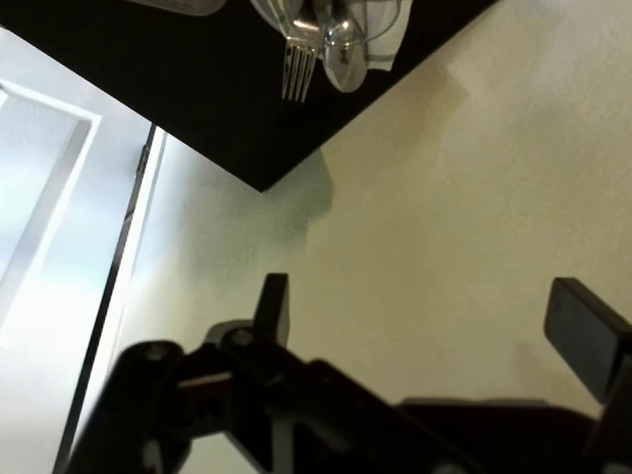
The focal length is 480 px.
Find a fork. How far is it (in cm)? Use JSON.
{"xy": [303, 40], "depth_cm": 35.1}
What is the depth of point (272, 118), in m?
0.547
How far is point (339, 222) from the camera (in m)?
0.497
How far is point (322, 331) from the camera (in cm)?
44.1
